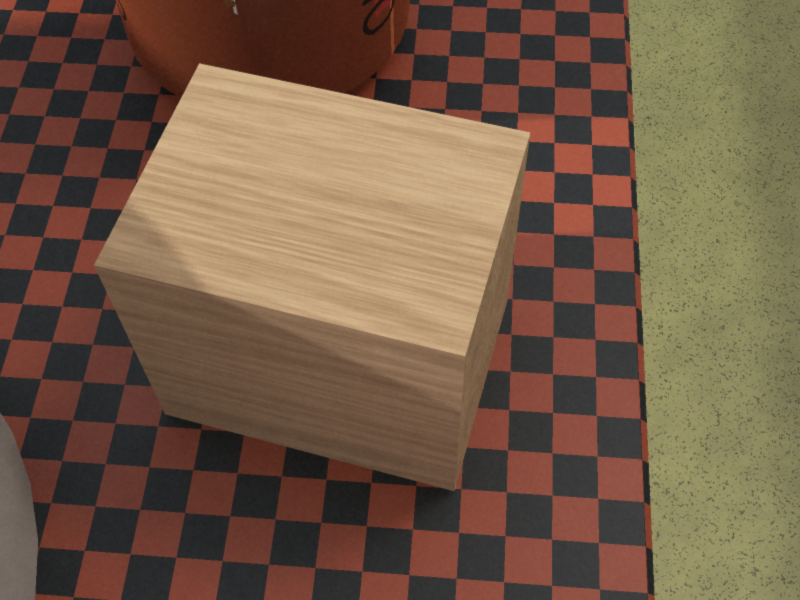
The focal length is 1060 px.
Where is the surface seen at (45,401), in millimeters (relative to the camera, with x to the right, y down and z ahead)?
(-86, 24, 256)

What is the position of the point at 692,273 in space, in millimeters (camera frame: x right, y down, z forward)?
(350, -32, 1265)

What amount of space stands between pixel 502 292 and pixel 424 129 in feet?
0.16

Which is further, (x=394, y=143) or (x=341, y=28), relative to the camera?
(x=341, y=28)

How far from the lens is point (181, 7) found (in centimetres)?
26.4

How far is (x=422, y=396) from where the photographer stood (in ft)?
0.67

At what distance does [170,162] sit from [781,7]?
1.46m

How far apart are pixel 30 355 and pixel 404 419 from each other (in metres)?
0.10

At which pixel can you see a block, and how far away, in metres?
(320,269), 0.197 metres

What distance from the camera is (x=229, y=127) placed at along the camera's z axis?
215 millimetres

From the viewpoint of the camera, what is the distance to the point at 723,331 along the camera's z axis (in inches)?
48.15

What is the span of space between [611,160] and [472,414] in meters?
0.09

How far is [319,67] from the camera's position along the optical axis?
0.932ft

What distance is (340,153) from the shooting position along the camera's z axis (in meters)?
0.21

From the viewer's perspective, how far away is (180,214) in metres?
0.20

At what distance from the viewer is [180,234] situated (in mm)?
201

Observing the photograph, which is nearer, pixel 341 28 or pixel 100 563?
pixel 100 563
